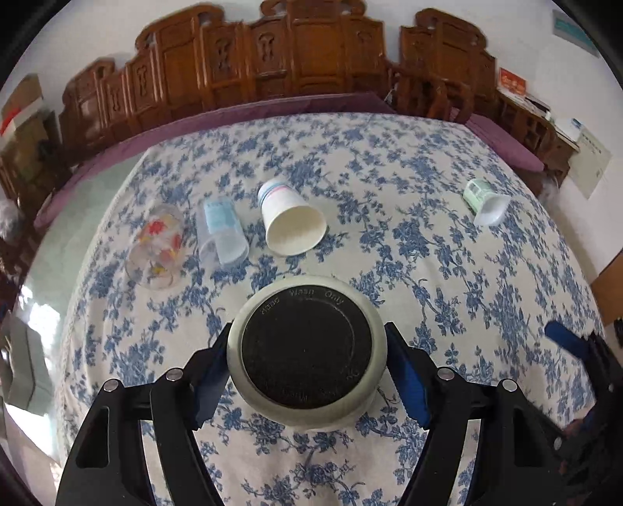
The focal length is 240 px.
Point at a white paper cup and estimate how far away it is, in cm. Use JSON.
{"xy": [290, 222], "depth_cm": 25.6}
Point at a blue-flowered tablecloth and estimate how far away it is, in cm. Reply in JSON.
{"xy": [448, 273], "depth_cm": 26.6}
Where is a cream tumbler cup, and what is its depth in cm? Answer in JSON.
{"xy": [308, 352], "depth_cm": 8.9}
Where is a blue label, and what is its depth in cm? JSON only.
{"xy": [220, 214], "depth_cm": 25.8}
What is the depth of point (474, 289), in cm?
25.1
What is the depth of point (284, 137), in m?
0.471
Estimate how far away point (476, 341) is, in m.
0.214
